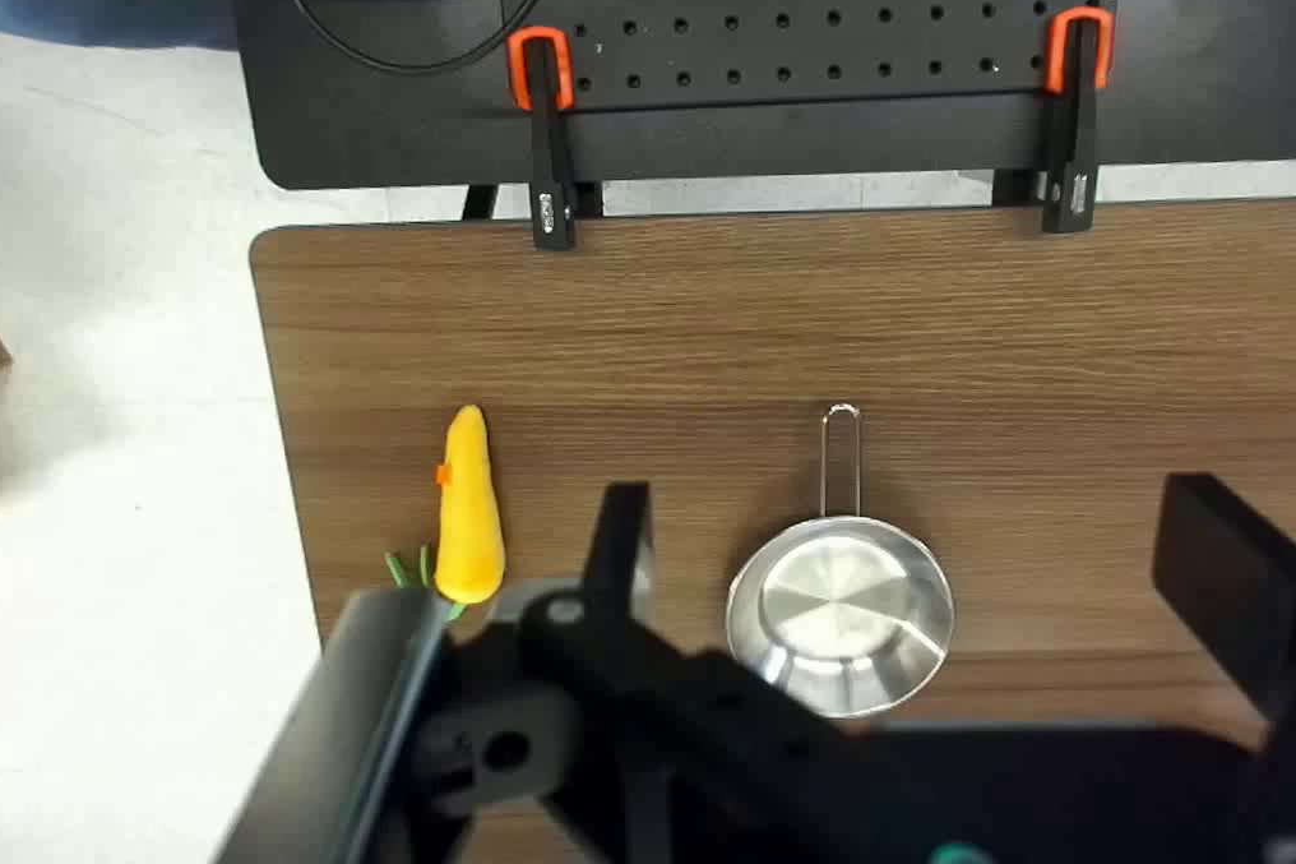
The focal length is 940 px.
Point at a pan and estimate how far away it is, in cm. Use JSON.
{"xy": [838, 609], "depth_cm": 57.7}
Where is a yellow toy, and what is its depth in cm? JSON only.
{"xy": [471, 520], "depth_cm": 51.5}
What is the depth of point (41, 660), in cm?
144.1
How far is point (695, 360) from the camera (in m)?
0.530
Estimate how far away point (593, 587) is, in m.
0.123
